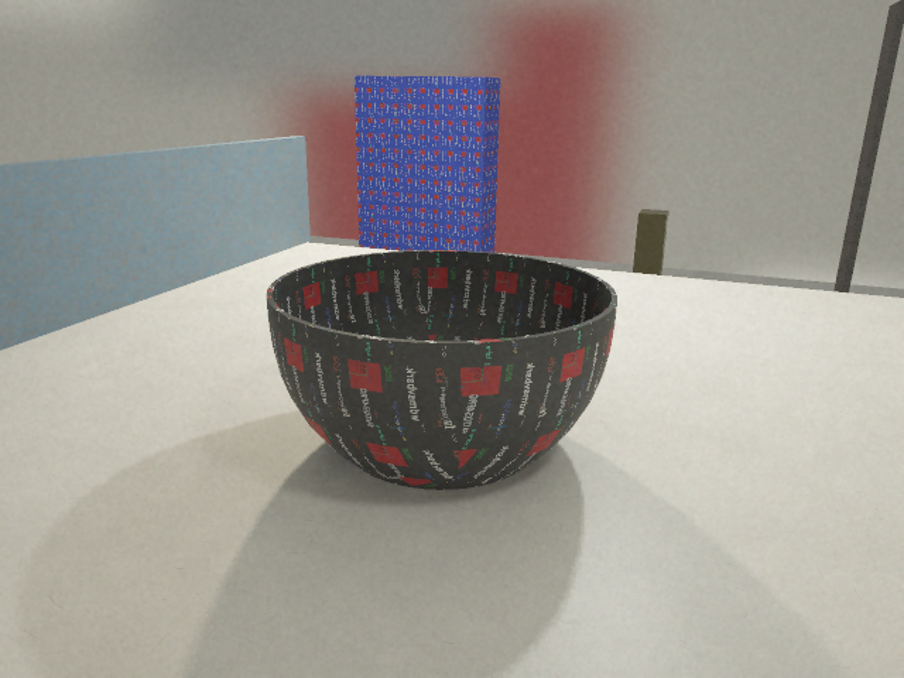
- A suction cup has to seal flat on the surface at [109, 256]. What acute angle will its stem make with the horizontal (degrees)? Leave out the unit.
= 0
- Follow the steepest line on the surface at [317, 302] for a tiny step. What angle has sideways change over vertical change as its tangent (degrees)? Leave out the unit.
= 5
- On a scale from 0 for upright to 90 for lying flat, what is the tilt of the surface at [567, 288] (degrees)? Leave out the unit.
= 3
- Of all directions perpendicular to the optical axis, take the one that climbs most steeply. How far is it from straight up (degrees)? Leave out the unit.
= 19
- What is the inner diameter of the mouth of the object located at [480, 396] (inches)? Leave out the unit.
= 9.9
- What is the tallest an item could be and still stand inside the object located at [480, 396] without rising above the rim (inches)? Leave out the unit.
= 5.0
